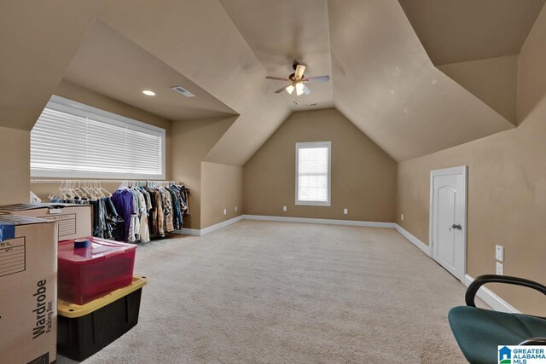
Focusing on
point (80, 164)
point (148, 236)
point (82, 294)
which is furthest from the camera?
point (148, 236)

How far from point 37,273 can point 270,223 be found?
4844 millimetres

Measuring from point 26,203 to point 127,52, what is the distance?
1.65 m

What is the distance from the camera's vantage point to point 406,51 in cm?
209

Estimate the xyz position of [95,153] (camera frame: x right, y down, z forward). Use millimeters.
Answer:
(-2677, -439, 3346)

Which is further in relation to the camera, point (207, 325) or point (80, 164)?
point (80, 164)

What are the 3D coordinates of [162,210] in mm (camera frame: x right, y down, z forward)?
(-2011, 528, 4027)

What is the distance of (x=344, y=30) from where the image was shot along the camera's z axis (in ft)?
7.95

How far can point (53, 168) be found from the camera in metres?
2.84

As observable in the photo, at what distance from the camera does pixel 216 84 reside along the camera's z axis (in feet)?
10.2

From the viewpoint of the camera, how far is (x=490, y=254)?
2.11 metres

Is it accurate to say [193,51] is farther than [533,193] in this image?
Yes

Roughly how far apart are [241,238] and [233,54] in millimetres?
3187

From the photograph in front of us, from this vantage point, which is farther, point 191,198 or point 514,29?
point 191,198

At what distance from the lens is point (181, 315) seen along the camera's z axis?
1898 millimetres

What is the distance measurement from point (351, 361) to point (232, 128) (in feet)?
12.8

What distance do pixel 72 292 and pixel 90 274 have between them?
0.15 meters

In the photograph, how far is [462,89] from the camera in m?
1.96

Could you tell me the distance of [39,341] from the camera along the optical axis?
1.25m

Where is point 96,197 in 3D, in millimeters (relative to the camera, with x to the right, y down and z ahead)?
(-2467, 215, 3098)

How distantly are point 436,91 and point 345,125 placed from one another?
3.49 metres

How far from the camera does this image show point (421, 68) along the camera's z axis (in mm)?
2109

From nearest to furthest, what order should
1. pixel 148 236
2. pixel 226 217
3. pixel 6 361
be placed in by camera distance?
pixel 6 361
pixel 148 236
pixel 226 217
